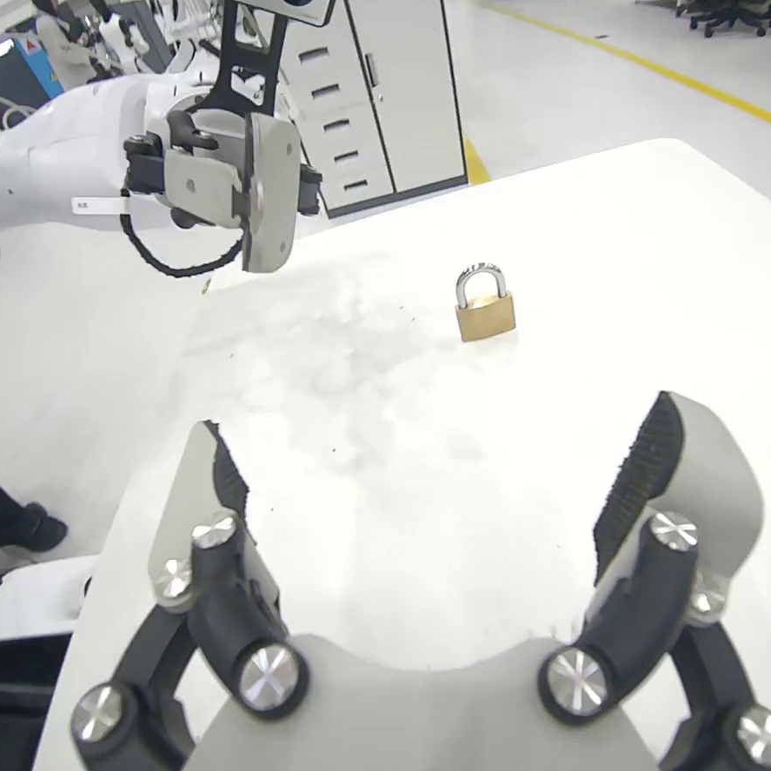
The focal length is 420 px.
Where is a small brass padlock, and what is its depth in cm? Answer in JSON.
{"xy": [484, 316], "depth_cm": 32.4}
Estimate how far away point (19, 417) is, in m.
1.768
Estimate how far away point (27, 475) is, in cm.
151.5
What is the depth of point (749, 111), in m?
2.020
